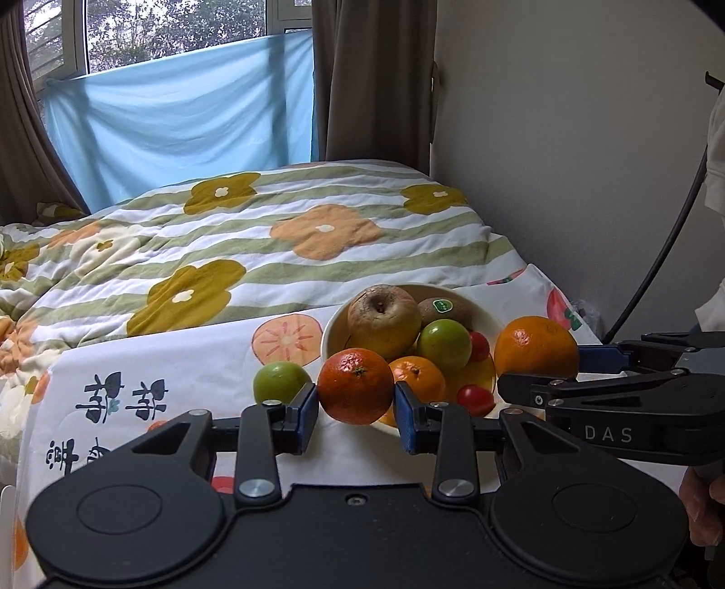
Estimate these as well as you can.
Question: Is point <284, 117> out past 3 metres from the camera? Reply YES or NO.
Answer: NO

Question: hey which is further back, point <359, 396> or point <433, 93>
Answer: point <433, 93>

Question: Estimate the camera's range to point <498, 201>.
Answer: 1.08 metres

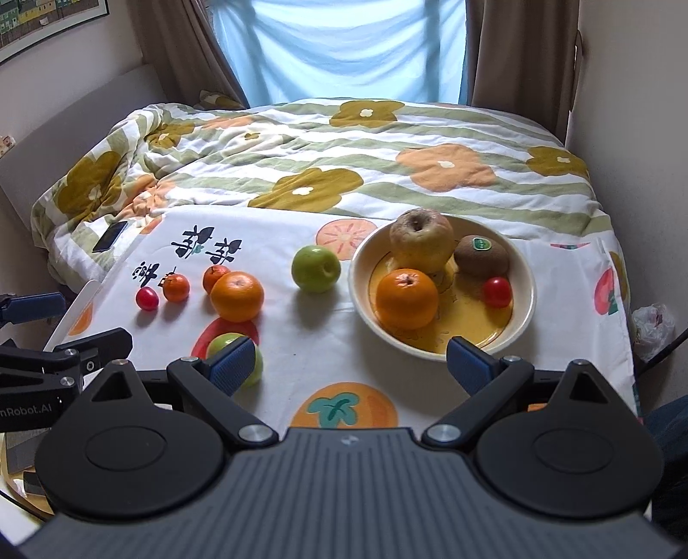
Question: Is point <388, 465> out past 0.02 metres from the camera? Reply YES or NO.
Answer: YES

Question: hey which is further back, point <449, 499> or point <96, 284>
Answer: point <96, 284>

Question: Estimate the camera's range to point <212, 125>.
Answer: 1.17 metres

